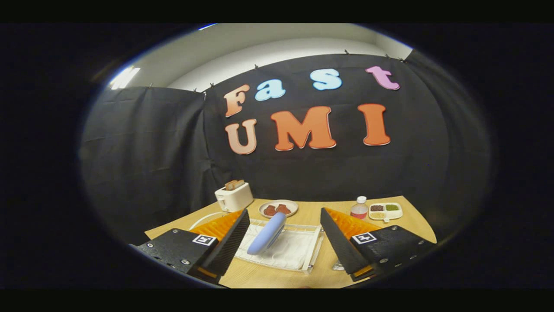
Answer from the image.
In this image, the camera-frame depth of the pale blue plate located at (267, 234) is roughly 29.7 cm.
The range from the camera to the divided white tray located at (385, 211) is 44.8 cm.
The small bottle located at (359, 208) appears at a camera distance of 37.3 cm.
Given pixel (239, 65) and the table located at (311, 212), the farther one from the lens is pixel (239, 65).
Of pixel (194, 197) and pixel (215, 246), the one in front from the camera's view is pixel (215, 246).
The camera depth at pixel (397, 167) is 54.5 cm.
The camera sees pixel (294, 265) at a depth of 29.4 cm.
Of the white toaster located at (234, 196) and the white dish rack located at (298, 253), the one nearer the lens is the white dish rack.
